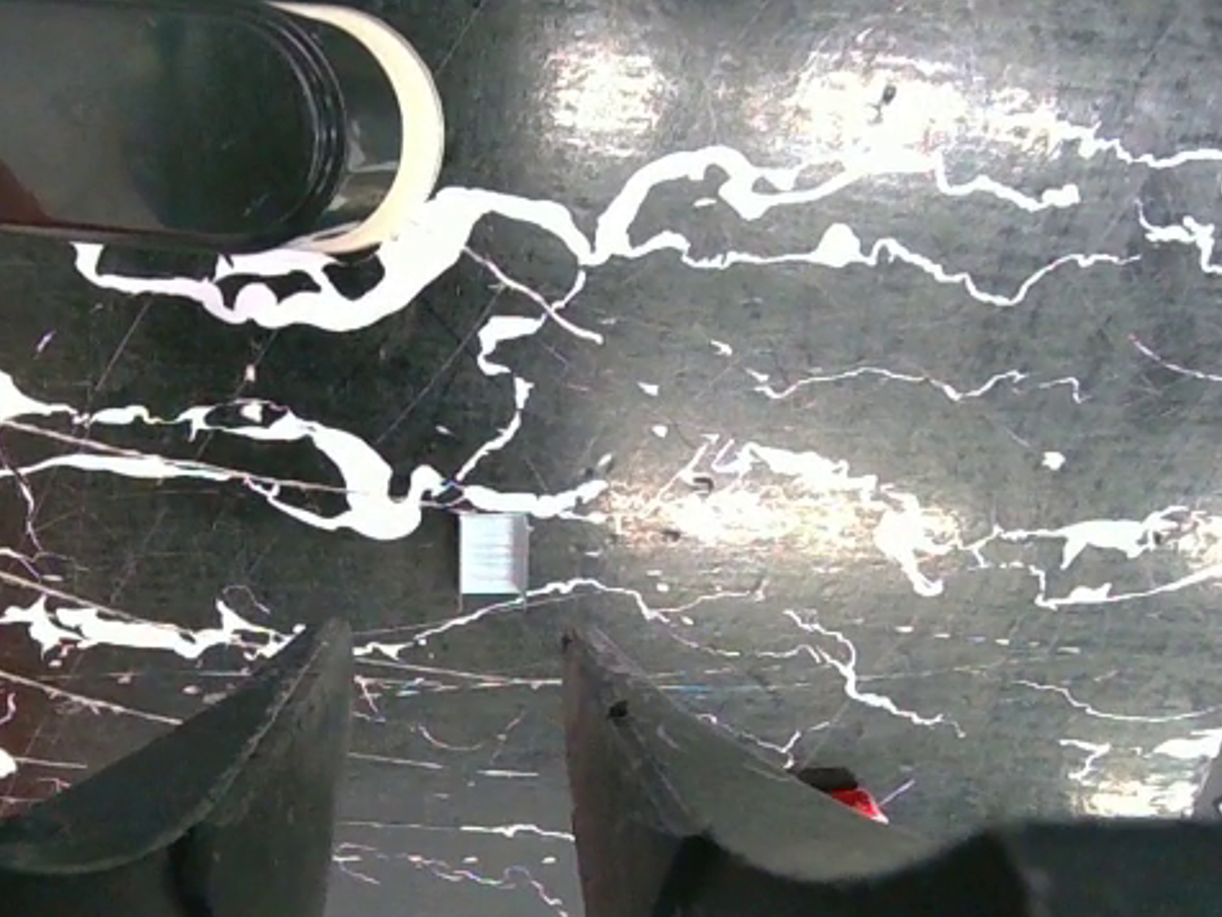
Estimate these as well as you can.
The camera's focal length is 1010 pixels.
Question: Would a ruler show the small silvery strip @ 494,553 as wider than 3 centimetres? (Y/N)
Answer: N

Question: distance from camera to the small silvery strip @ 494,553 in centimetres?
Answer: 19.2

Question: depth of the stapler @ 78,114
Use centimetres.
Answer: 10.8

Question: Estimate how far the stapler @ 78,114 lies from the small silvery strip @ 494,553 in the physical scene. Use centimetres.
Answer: 10.9

